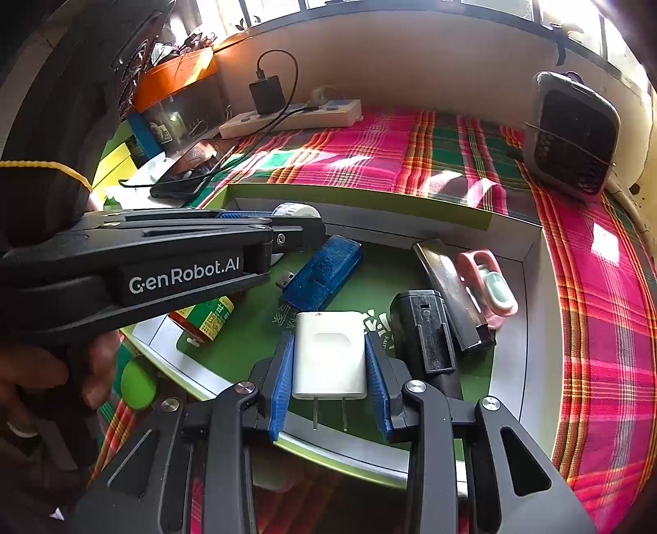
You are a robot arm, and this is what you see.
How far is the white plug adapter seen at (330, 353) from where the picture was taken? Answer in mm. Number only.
106
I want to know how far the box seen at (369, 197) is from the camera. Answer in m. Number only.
0.156
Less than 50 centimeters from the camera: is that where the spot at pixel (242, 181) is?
Yes
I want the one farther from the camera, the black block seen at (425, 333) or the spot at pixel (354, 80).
spot at pixel (354, 80)
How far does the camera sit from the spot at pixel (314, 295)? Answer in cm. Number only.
13.9
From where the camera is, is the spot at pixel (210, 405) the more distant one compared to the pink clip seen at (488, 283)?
No
